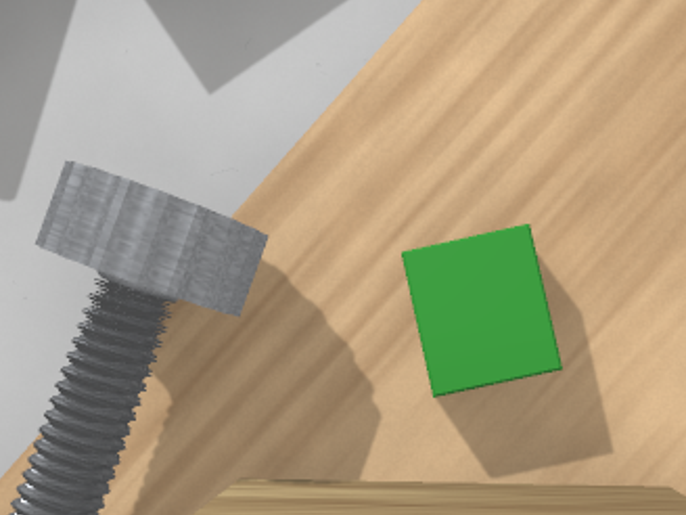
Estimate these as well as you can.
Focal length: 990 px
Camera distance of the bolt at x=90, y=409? 21.7cm
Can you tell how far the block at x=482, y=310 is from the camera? 22.4cm
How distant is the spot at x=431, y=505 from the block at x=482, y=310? 4.6cm
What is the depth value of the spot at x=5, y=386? 25.2cm
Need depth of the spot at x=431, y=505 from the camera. 20.5cm
